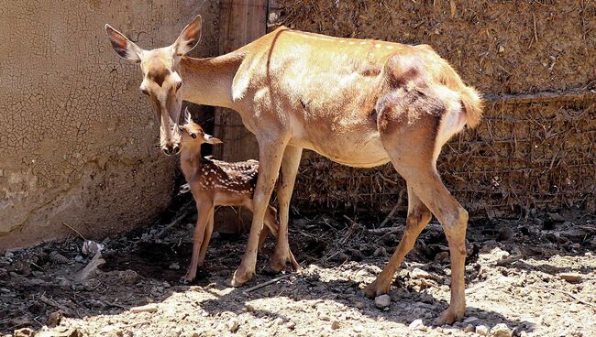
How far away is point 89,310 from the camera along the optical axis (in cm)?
662

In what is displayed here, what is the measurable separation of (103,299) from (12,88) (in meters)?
1.87

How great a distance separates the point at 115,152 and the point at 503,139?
3.46 metres

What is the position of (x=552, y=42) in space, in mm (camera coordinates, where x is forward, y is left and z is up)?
(8516, -2284, 1132)

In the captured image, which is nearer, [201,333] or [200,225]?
[201,333]

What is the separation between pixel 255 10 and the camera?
836 centimetres

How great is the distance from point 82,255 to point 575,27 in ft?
15.6

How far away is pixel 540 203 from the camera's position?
28.8 feet

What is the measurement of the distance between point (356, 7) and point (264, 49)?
1245 mm

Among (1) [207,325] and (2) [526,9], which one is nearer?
(1) [207,325]

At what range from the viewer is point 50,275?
739 cm

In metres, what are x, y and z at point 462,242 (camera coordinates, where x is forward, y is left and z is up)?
(6.38, -1.11, -0.50)

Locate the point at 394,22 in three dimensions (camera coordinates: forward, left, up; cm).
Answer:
(838, -85, 129)

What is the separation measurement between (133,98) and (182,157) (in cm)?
89

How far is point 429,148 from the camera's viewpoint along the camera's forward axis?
636cm

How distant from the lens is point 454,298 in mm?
6375

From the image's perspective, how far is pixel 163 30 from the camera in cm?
835

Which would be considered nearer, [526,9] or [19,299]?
[19,299]

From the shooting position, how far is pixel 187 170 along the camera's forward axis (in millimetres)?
7621

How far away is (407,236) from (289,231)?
5.75ft

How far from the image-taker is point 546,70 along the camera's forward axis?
853cm
